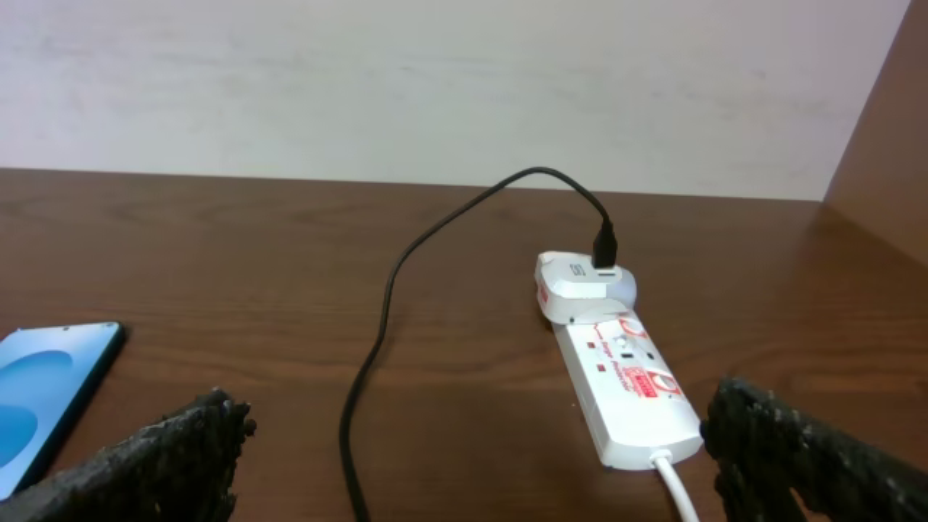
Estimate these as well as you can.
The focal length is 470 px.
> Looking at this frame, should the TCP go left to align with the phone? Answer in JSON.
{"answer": true}
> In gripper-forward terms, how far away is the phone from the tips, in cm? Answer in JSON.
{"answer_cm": 18.0}
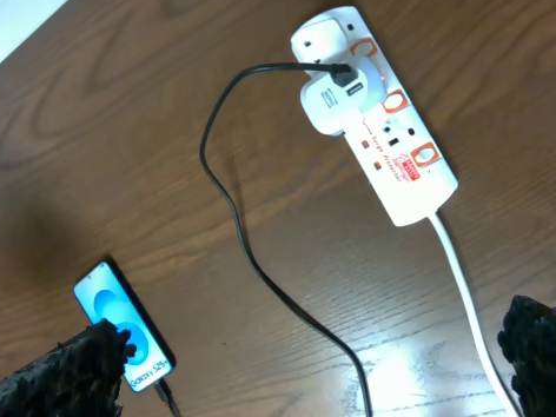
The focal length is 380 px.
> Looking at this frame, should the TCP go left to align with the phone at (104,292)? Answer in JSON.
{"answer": true}
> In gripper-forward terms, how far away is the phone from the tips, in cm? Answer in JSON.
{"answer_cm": 30.6}
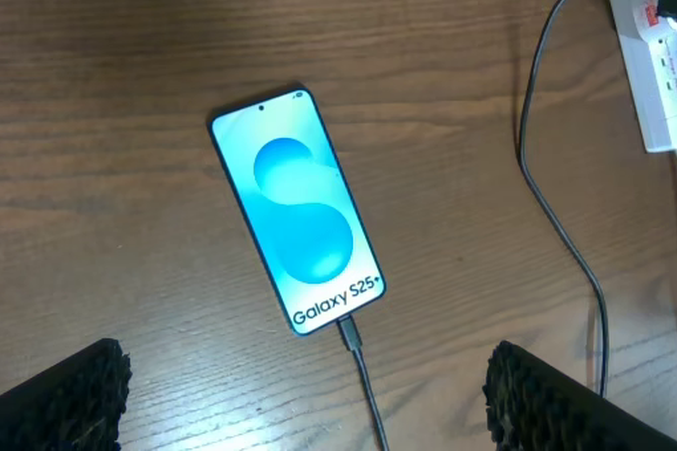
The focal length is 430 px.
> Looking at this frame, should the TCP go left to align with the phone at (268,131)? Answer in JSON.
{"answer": true}
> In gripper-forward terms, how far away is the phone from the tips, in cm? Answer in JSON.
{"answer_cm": 21.0}
